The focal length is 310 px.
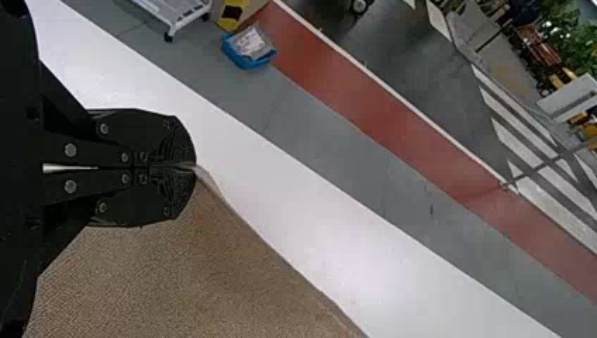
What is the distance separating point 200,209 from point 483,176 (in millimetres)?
3213

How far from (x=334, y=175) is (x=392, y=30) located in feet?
10.29

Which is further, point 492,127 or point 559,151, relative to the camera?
point 559,151

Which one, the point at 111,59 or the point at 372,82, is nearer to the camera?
the point at 111,59

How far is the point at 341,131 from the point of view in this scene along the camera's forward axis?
1.99 metres

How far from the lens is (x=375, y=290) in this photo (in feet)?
1.11

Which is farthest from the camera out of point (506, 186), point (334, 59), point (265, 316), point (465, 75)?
point (465, 75)

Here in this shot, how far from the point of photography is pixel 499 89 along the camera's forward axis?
563.3 centimetres

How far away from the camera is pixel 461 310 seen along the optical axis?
39.7 cm

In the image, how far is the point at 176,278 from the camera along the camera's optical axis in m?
0.24

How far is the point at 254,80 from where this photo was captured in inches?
70.35

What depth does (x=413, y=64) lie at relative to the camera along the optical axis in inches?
145.68

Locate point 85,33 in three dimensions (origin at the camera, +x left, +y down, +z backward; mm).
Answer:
(222, -140, -314)

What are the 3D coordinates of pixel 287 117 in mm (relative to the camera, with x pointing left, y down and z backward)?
(62, -291, -1772)

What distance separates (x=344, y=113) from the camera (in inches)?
84.57

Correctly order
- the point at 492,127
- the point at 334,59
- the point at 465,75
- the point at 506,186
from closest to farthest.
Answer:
the point at 334,59 < the point at 506,186 < the point at 492,127 < the point at 465,75

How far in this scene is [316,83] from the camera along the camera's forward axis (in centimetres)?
216.9

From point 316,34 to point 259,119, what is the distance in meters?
1.40

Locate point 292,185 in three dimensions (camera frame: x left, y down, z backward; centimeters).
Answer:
(0.8, 2.0, -35.6)

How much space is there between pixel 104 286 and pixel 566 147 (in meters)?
7.86

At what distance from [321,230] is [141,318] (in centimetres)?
19.3

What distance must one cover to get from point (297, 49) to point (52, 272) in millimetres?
2313

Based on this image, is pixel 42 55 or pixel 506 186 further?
pixel 506 186
